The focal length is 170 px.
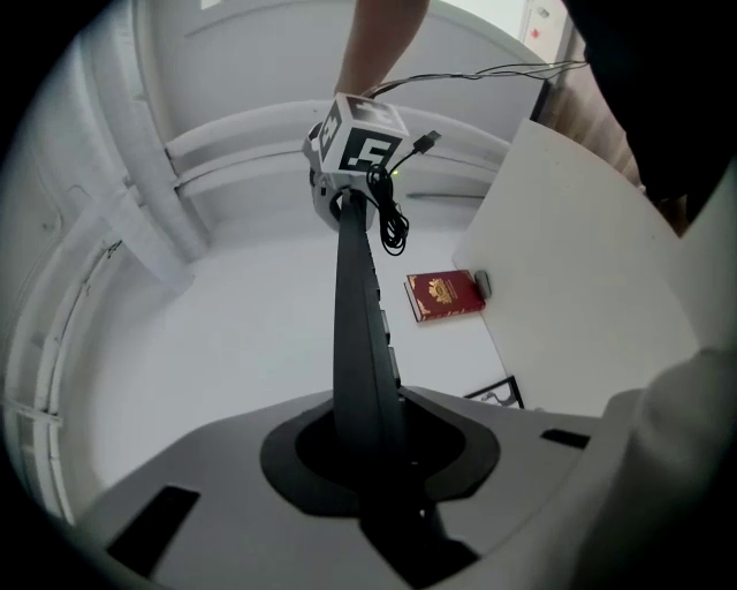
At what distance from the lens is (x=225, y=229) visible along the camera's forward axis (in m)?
0.842

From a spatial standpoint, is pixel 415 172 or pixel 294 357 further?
pixel 415 172

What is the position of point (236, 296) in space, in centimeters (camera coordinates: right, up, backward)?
(-54.8, 0.0, -61.7)

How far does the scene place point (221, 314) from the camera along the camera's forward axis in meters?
0.571

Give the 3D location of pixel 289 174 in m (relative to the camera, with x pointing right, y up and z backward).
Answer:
(-0.428, 0.656, -0.772)

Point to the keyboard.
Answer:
(364, 345)

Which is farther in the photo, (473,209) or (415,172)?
(473,209)

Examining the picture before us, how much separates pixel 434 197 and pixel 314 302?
1058 millimetres

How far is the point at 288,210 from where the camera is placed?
941 millimetres

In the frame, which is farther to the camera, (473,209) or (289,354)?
(473,209)

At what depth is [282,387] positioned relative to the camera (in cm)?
46.4

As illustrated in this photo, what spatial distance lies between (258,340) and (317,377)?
0.248m

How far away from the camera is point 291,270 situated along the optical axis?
700mm

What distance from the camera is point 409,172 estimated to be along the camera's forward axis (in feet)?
2.904

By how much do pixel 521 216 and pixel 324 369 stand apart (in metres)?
0.754

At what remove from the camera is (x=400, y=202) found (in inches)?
40.82

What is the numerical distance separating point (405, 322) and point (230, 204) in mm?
1175

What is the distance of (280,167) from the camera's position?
59.5 centimetres
